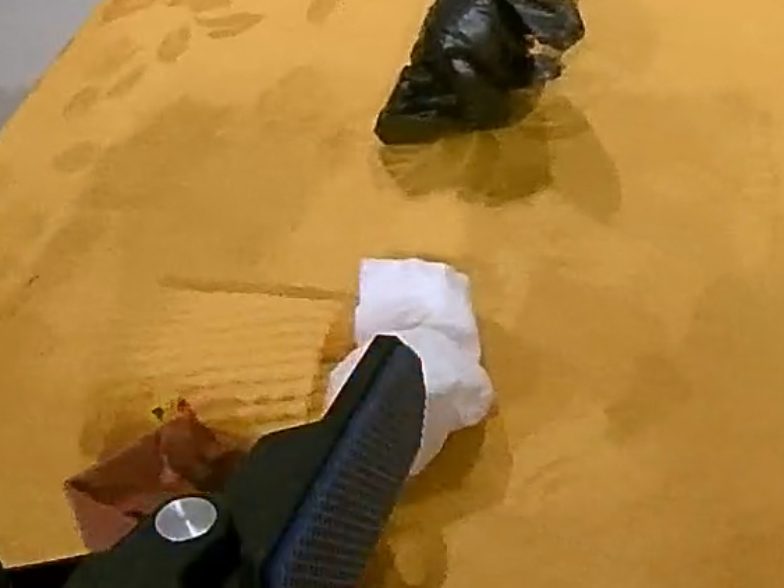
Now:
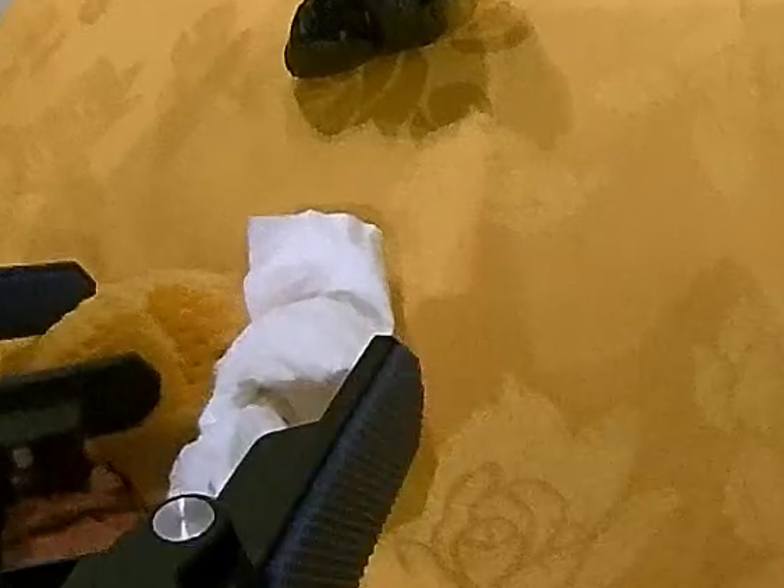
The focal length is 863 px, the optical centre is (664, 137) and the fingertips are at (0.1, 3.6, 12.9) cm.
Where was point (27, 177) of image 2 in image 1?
[113, 193]
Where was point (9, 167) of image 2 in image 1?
[93, 181]
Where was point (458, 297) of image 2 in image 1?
[527, 338]
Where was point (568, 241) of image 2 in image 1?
[618, 298]
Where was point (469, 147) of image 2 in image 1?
[539, 216]
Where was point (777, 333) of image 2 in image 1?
out of view
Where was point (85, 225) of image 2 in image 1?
[181, 244]
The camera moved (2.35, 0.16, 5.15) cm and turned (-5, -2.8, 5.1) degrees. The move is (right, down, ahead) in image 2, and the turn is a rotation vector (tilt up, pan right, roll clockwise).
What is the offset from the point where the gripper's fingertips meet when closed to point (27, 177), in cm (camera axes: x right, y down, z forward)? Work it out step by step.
In image 1: (113, 193)
Lens distortion: too large to triangulate
Depth ≈ 22.5 cm
Right of the camera ≈ -20.8 cm
Down from the camera ≈ 1.3 cm
Offset = (right, down, depth) - fingertips = (-20.8, 1.3, 22.5) - (0.1, 3.6, 12.9) = (-20.9, -2.3, 9.6) cm
Would the fingertips close on that exact spot? no
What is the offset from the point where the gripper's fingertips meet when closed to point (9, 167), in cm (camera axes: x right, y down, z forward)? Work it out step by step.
In image 1: (93, 181)
Lens distortion: too large to triangulate
Depth ≈ 23.0 cm
Right of the camera ≈ -22.2 cm
Down from the camera ≈ 1.0 cm
Offset = (right, down, depth) - fingertips = (-22.2, 1.0, 23.0) - (0.1, 3.6, 12.9) = (-22.3, -2.6, 10.1) cm
Would the fingertips close on that exact spot? no
